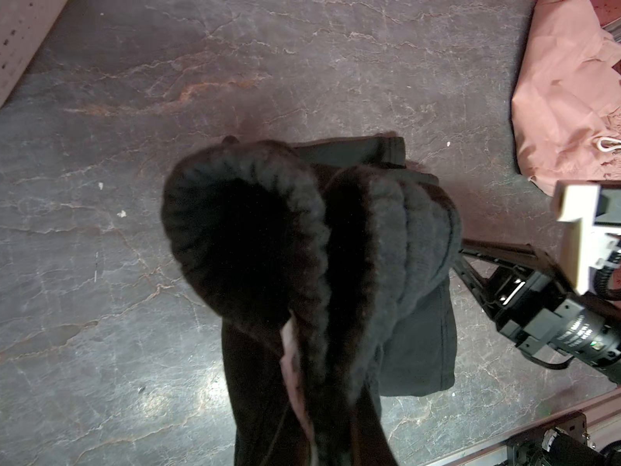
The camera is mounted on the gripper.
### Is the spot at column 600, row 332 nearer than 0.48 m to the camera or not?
yep

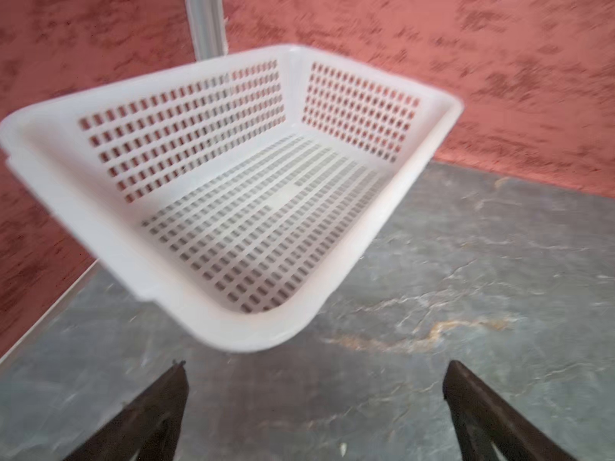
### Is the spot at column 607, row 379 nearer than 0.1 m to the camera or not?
nope

